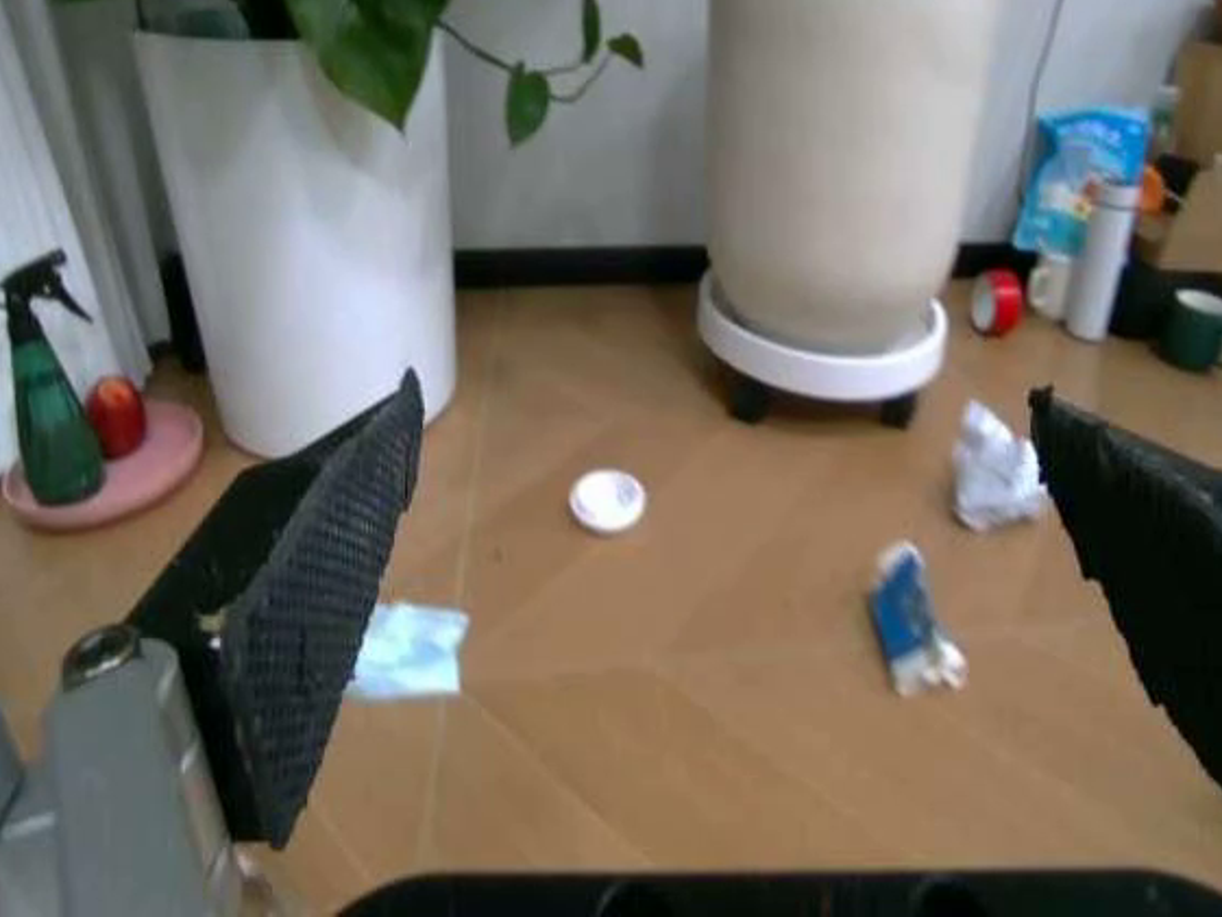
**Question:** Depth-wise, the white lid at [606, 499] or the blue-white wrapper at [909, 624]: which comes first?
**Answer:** The blue-white wrapper.

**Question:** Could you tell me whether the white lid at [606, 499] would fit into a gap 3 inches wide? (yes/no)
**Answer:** No.

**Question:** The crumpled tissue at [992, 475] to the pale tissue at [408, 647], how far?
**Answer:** 28.7 inches.

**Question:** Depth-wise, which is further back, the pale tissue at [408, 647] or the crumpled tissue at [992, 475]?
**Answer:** The crumpled tissue.

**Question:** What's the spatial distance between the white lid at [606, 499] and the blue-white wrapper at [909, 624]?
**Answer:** 15.1 inches.

